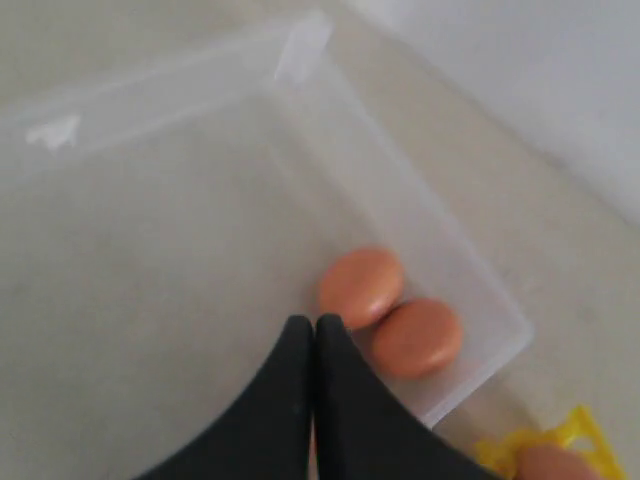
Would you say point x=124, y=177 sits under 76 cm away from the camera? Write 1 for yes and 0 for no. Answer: 1
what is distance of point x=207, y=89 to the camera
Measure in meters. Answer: 0.353
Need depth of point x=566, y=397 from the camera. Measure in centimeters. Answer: 33.6
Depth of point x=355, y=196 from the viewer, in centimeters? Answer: 35.2
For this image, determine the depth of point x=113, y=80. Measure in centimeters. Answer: 33.5
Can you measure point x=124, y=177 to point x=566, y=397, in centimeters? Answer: 32.6
